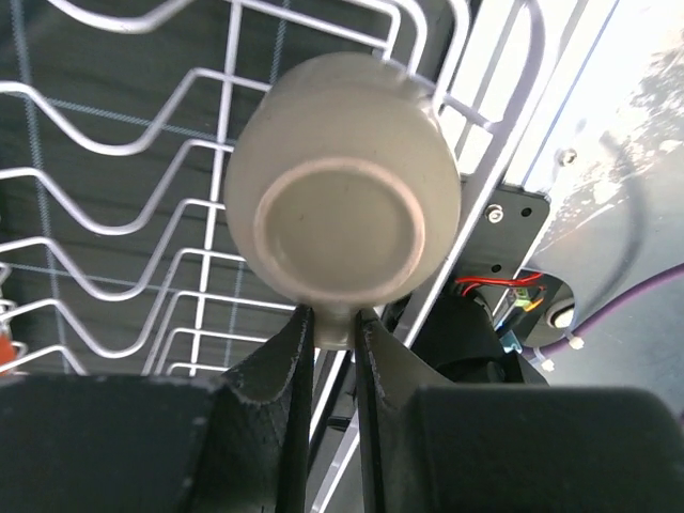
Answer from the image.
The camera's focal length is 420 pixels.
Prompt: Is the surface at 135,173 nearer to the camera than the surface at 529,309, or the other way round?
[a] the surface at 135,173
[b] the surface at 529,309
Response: [a] the surface at 135,173

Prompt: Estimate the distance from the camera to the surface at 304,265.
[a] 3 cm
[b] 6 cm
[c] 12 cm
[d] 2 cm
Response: [c] 12 cm

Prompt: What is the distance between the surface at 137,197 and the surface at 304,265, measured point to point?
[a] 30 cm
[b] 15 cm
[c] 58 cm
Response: [b] 15 cm

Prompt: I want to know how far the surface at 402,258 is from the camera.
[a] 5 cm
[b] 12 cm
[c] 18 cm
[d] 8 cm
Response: [b] 12 cm

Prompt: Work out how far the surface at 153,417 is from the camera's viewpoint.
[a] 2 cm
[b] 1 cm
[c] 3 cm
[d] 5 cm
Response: [c] 3 cm

